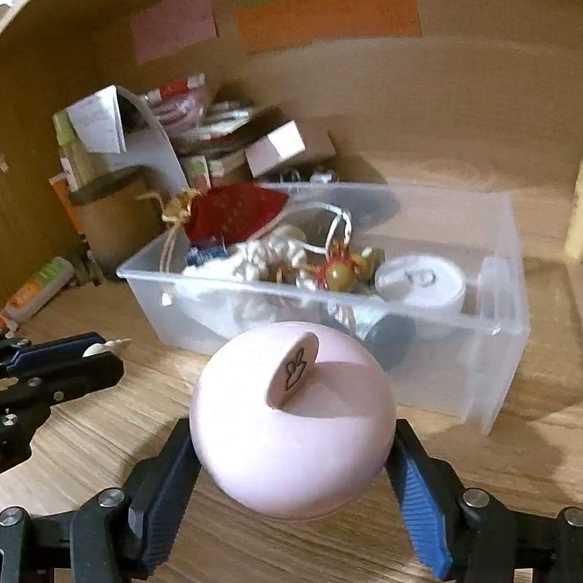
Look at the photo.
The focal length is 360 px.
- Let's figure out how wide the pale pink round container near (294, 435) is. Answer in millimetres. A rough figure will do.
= 57
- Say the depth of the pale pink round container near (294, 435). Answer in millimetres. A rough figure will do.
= 84
